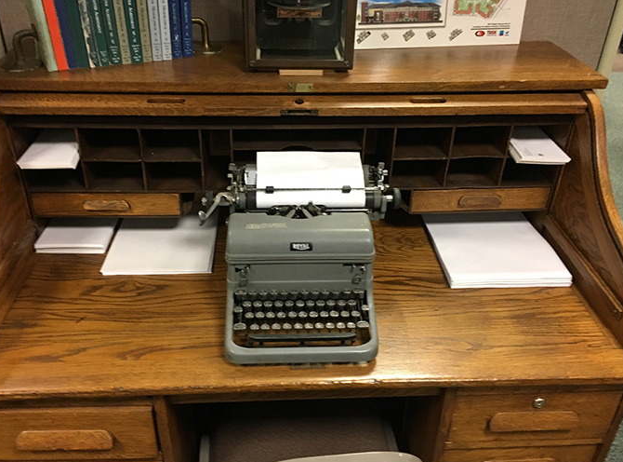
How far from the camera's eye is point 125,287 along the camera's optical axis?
137 centimetres

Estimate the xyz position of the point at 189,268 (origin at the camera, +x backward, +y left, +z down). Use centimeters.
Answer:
(-142, 31, 10)

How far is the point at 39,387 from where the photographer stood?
109cm

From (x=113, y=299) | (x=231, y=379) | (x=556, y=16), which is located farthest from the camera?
(x=556, y=16)

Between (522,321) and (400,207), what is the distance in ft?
1.39

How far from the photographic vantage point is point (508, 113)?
1353 mm

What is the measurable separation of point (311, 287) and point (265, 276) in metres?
0.10

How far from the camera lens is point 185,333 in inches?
48.6

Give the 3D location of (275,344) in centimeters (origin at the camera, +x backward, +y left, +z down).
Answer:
(-118, 8, 24)

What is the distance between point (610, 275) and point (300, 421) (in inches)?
32.0

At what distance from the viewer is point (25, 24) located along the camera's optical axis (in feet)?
5.04

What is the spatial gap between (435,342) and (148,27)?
1.00 m

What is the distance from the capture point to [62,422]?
1156 mm

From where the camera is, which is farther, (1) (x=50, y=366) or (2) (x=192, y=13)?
(2) (x=192, y=13)

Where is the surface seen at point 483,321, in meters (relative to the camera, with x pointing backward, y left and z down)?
(-1.30, -0.39, 0.21)

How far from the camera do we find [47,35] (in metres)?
1.31

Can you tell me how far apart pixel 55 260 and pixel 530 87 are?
126 cm

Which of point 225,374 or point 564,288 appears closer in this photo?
point 225,374

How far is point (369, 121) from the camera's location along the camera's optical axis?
138 centimetres

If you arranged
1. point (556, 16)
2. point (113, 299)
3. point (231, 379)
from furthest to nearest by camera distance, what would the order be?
point (556, 16)
point (113, 299)
point (231, 379)

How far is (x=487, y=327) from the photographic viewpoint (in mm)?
1281

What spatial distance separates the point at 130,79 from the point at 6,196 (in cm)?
40

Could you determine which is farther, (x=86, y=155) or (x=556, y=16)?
(x=556, y=16)
